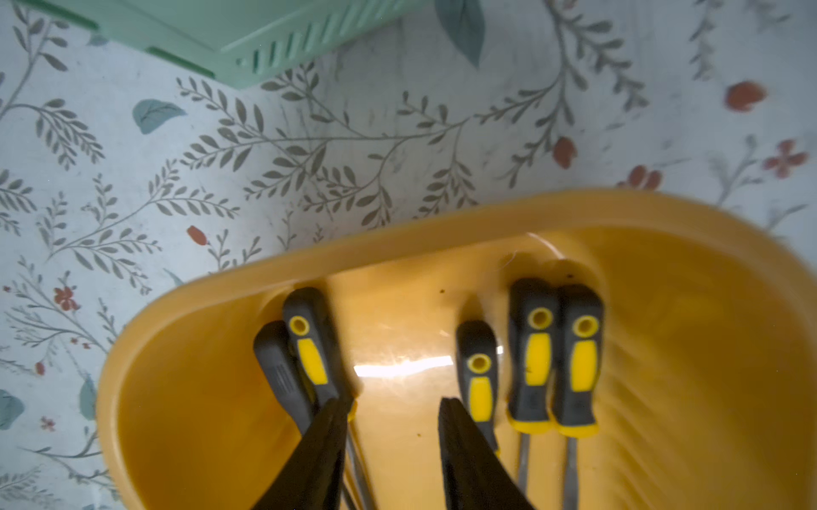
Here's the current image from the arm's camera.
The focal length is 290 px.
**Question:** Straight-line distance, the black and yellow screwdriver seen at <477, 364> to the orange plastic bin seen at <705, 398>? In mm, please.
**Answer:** 63 mm

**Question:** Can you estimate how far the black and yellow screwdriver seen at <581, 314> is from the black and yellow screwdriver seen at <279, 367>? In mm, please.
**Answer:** 119 mm

